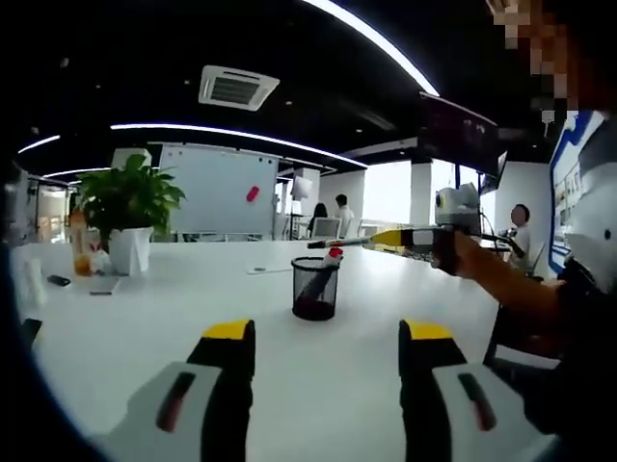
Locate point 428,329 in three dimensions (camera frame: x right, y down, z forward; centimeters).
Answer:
(5.6, 5.0, 8.7)

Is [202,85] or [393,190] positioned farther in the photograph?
[393,190]

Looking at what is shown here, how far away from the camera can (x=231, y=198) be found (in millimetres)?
1314

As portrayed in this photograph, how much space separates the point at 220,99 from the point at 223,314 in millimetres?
2937

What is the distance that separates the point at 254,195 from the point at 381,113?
292.1 centimetres

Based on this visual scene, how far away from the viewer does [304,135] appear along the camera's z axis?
4176 millimetres

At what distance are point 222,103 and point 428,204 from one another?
467.7cm

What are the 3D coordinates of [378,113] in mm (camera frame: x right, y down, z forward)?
(1009, -2154, 3055)

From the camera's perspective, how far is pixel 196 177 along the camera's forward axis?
114.3 centimetres

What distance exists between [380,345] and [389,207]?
16.452ft

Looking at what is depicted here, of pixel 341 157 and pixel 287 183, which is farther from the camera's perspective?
pixel 287 183

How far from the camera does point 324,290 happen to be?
1.099 ft

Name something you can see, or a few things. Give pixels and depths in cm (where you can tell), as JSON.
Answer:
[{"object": "white worktop", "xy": [145, 317]}, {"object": "pen holder", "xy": [315, 287], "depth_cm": 33.1}]

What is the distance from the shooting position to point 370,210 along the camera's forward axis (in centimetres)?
522.1

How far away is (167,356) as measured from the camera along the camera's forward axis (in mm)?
170

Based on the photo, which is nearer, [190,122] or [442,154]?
[442,154]

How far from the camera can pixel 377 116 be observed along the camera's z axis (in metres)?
3.20

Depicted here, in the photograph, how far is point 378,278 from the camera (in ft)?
1.99
